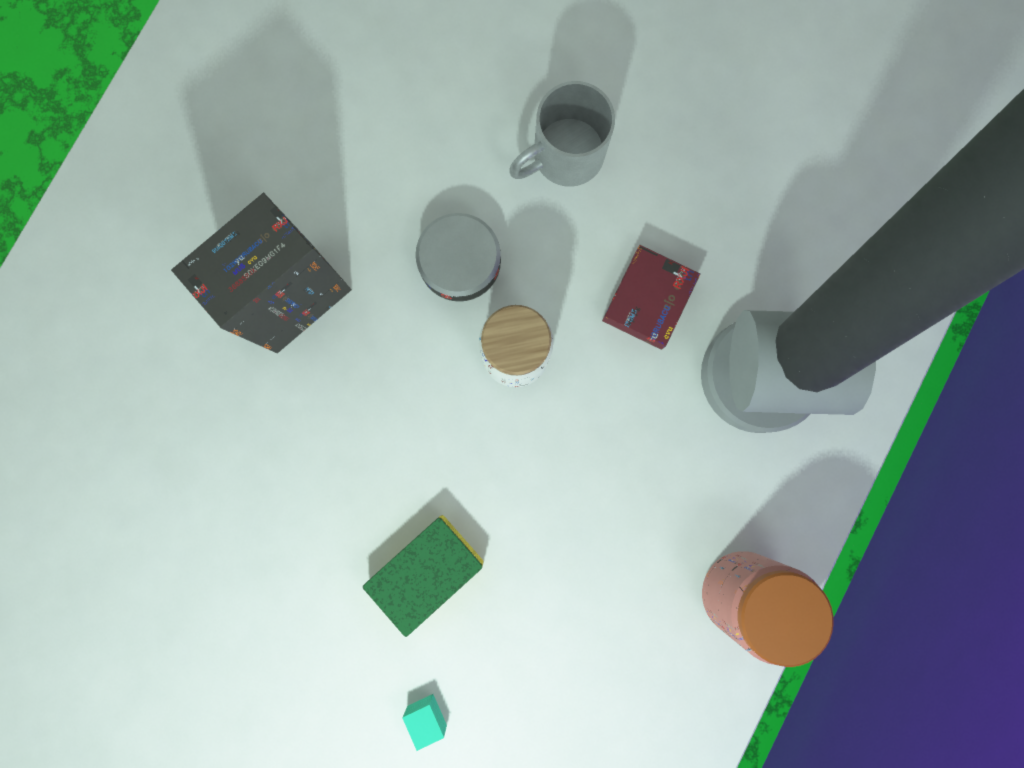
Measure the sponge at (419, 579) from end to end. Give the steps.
Real size ~ 10.3 cm
Edge pixels: (383, 612), (464, 539)
Size in the image = sqrt((464 - 383)**2 + (612 - 539)**2) = 109 px
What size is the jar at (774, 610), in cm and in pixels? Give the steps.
Real size ~ 13.1 cm
Edge pixels: (715, 562), (822, 650)
Size in the image = sqrt((822 - 715)**2 + (650 - 562)**2) = 139 px
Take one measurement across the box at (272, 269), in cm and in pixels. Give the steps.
Real size ~ 10.0 cm
Edge pixels: (214, 319), (307, 240)
Size in the image = sqrt((307 - 214)**2 + (319 - 240)**2) = 122 px
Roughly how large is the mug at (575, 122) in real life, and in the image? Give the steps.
Real size ~ 10.0 cm
Edge pixels: (549, 179), (593, 85)
Size in the image = sqrt((593 - 549)**2 + (179 - 85)**2) = 104 px
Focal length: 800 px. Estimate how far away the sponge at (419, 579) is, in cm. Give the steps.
Distance from the camera = focal length * real size / size in the image = 800 * 10.3 / 109 = 75.6 cm
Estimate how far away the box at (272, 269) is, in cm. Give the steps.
Distance from the camera = focal length * real size / size in the image = 800 * 10.0 / 122 = 65.6 cm
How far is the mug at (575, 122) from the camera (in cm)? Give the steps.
Distance from the camera = focal length * real size / size in the image = 800 * 10.0 / 104 = 76.9 cm
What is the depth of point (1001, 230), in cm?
38.4
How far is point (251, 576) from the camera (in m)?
0.80
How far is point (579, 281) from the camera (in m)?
0.83
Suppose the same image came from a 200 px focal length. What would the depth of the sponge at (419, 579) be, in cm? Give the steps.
Distance from the camera = focal length * real size / size in the image = 200 * 10.3 / 109 = 18.9 cm
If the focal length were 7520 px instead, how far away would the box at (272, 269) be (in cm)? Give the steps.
Distance from the camera = focal length * real size / size in the image = 7520 * 10.0 / 122 = 616.4 cm
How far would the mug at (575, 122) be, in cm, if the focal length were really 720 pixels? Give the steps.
Distance from the camera = focal length * real size / size in the image = 720 * 10.0 / 104 = 69.2 cm
